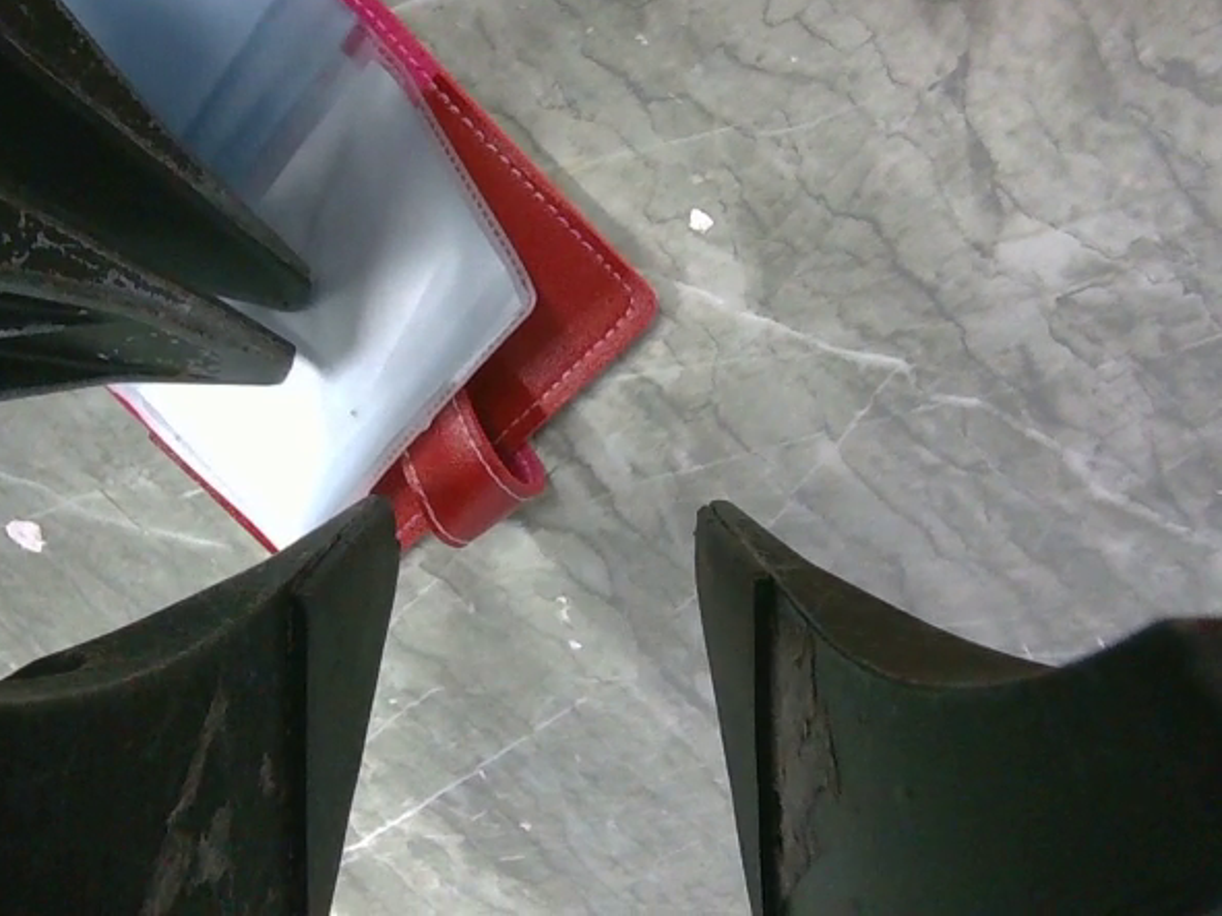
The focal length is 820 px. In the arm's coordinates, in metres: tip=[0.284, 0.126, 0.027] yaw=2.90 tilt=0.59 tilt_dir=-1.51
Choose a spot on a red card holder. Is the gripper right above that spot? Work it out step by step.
Red card holder: pixel (470, 470)
Going straight down, the gripper lands at: (580, 466)
Error right in the picture ≈ -0.017 m
Error up in the picture ≈ 0.006 m
Picture right, in the arm's axes = (cos(yaw), sin(yaw)) = (cos(2.90), sin(2.90)) = (-0.971, 0.239)
Picture up, in the arm's axes = (-sin(yaw), cos(yaw)) = (-0.239, -0.971)
Move = error right * picture right + error up * picture up = -0.017 * (-0.971, 0.239) + 0.006 * (-0.239, -0.971) = (0.015, -0.010) m
Goal = tip + move = (0.284, 0.126) + (0.015, -0.010) = (0.299, 0.116) m
Distance to move = sqrt(0.015^2 + (-0.010)^2) = 0.018 m
Lined up (within 0.02 m)? 0.018 < 0.02, so yes
